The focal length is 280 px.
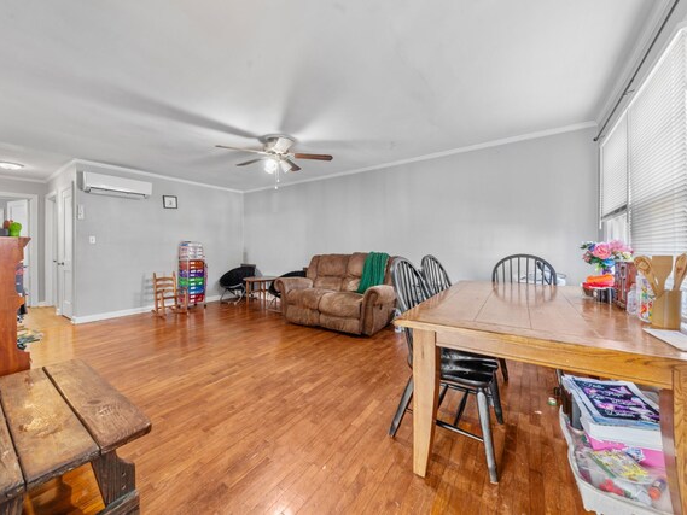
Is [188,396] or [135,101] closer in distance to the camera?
[188,396]

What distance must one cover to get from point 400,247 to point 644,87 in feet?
9.67

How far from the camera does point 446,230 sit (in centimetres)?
397

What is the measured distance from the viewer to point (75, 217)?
4100mm

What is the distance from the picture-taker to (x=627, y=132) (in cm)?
212

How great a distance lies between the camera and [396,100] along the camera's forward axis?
255 centimetres

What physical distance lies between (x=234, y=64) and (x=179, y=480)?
8.28 ft

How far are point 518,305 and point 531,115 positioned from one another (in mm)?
2350

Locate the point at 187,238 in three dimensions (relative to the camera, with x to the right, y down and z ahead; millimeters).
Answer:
(-3023, -373, 5447)

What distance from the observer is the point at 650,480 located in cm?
96

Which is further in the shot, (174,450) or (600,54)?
(600,54)

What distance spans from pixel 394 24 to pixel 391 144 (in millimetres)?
1995

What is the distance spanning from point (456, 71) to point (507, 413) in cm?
245

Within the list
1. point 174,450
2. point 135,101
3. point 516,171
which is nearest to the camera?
point 174,450

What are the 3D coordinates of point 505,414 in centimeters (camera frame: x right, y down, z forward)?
(105, 102, 184)

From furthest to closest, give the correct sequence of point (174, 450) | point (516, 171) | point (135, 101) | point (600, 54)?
point (516, 171), point (135, 101), point (600, 54), point (174, 450)

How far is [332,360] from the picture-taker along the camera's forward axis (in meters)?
2.74

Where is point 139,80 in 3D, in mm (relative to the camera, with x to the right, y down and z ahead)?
(-1595, -1384, 2194)

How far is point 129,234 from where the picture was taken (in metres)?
4.67

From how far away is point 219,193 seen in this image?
19.6ft

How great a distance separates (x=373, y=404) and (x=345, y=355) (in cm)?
95

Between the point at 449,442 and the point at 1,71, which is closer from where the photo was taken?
the point at 449,442

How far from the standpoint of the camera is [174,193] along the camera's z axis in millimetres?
5220
